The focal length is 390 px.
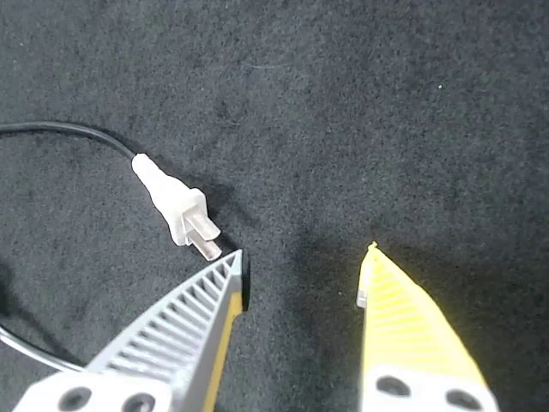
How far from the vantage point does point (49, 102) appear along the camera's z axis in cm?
18.8

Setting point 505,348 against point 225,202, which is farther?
point 225,202

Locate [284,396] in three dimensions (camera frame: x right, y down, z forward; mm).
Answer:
(7, 68, 136)

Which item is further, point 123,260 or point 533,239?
point 123,260

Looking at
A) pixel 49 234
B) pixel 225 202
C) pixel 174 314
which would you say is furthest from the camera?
pixel 49 234

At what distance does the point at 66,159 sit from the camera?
18.1 centimetres

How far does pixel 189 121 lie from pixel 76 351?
10.9cm

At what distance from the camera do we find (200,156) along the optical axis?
157 millimetres

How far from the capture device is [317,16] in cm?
14.6

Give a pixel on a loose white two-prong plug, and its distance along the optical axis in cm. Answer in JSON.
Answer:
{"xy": [181, 210], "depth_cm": 13.8}

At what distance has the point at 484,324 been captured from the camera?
0.119 m

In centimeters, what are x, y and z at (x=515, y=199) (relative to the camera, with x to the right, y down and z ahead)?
(7.7, -0.1, 12.0)

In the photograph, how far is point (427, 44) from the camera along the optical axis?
13.3 centimetres

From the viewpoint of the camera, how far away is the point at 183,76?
164 mm

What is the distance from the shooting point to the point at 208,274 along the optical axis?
0.363 feet

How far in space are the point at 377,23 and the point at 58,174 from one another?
0.151 m

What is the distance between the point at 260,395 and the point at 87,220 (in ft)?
0.339

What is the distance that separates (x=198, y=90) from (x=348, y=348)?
0.114 meters
